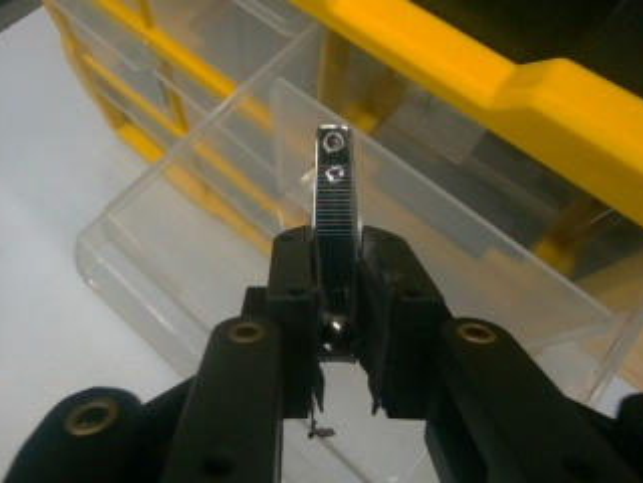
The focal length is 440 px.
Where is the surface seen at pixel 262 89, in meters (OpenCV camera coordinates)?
(-0.018, -0.046, 0.132)

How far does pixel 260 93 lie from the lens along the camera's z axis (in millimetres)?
132

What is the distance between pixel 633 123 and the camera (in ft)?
0.334

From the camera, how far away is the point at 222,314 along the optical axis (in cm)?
39.3

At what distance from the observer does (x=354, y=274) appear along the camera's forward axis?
0.094 metres

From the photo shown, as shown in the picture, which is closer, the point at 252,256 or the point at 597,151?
the point at 597,151

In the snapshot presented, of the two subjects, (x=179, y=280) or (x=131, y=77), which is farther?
(x=179, y=280)

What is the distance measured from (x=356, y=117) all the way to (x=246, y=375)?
175 mm

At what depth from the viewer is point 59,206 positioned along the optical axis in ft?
1.381

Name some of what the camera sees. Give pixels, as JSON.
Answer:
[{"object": "pulled-out clear drawer", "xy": [199, 242]}, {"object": "nail clipper", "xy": [334, 190]}]

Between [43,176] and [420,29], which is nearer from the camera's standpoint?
[420,29]

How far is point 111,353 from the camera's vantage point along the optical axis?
0.373 meters

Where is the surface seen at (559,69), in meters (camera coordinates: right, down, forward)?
(0.056, -0.041, 0.106)

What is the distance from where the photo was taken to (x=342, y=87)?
0.183 metres

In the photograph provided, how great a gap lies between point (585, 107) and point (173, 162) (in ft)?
0.333

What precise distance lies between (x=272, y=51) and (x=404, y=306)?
5.61 inches

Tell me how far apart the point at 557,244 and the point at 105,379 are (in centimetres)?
35.5

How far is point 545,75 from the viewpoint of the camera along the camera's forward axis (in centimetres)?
10.6
